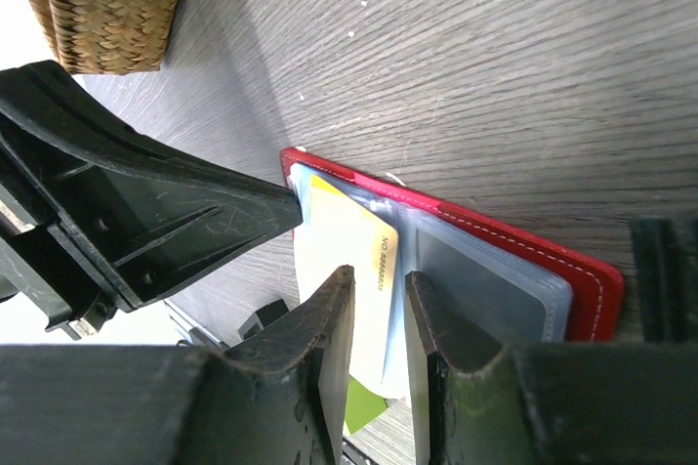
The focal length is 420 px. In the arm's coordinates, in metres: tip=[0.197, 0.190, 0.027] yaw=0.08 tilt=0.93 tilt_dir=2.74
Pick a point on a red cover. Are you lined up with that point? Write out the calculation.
Red cover: at (595, 279)
Where the gripper would land if it went straight down: (390, 274)
Gap right in the picture: about 0.064 m
Gap up in the picture: about 0.028 m
Picture right, in the arm's axes = (cos(yaw), sin(yaw)) = (cos(0.08), sin(0.08)) = (0.997, 0.080)
Picture up, in the arm's axes = (-sin(yaw), cos(yaw)) = (-0.080, 0.997)
Move = gap right * picture right + gap up * picture up = 0.064 * (0.997, 0.080) + 0.028 * (-0.080, 0.997) = (0.062, 0.033) m
Goal = tip + move = (0.197, 0.190) + (0.062, 0.033) = (0.259, 0.223) m
Distance to move = sqrt(0.062^2 + 0.033^2) = 0.070 m
Lined up (within 0.02 m)? 0.070 >= 0.02, so no
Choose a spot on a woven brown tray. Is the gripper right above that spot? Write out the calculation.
Woven brown tray: at (106, 30)
Where the gripper would land if it went straight down: (390, 274)
Gap right in the picture: about -0.194 m
Gap up in the picture: about 0.073 m
Picture right, in the arm's axes = (cos(yaw), sin(yaw)) = (cos(0.08), sin(0.08)) = (0.997, 0.080)
Picture up, in the arm's axes = (-sin(yaw), cos(yaw)) = (-0.080, 0.997)
Move = gap right * picture right + gap up * picture up = -0.194 * (0.997, 0.080) + 0.073 * (-0.080, 0.997) = (-0.199, 0.057) m
Goal = tip + move = (0.197, 0.190) + (-0.199, 0.057) = (-0.002, 0.247) m
Distance to move = sqrt((-0.199)^2 + 0.057^2) = 0.207 m
Lined up (within 0.02 m)? 0.207 >= 0.02, so no
